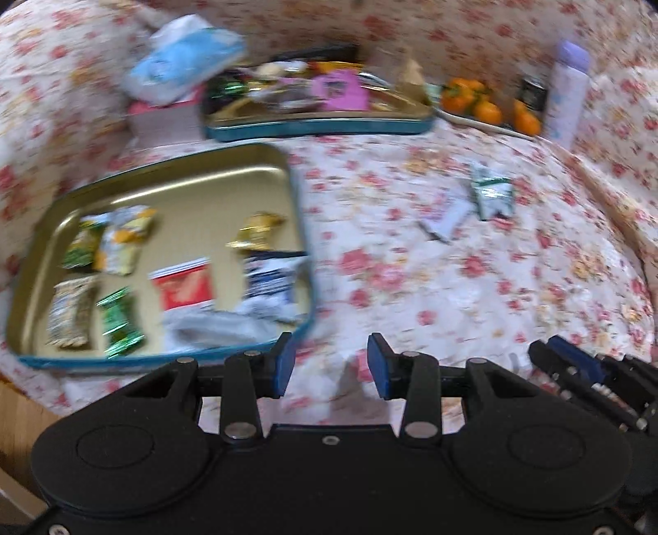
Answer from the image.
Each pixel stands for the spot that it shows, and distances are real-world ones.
Calculate the distance from the spot at (115, 126) to the spot at (283, 328). Answer in a sentence.
They're about 36.3 centimetres apart.
Give me the range from the camera to the spot at (290, 321). Tell me briefly.
About 20.4 centimetres from the camera.
Looking at this photo, is the spot at (128, 215) or the spot at (115, 126) farther from where the picture was taken? Answer in a sentence.
The spot at (115, 126) is more distant.
